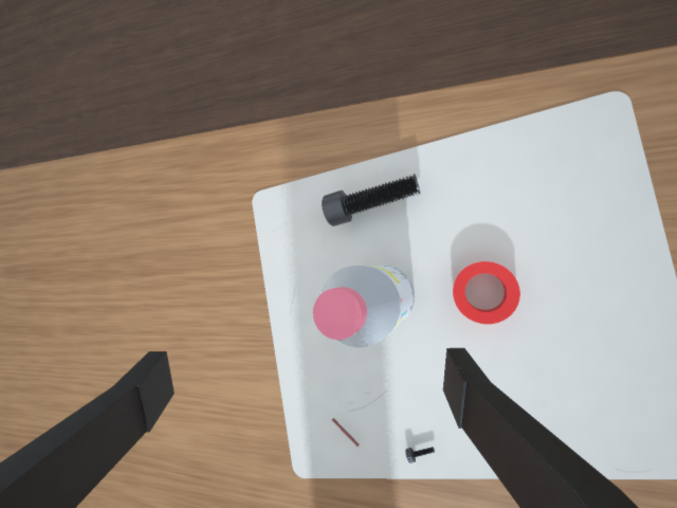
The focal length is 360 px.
Q: Estimate the extra distance from the camera to point x=175, y=333 compared with the bolt @ x=366, y=199.
A: Approximately 9.4 cm.
Q: Figure out whether the bottle @ x=363, y=306 or point x=250, y=47 is nearer the camera.
A: The nearer one is the bottle @ x=363, y=306.
Q: How far does the camera sit from point x=14, y=349?
A: Roughly 51.2 cm.
Q: What's the camera depth reading for point x=439, y=229?
A: Estimated at 32.9 cm.
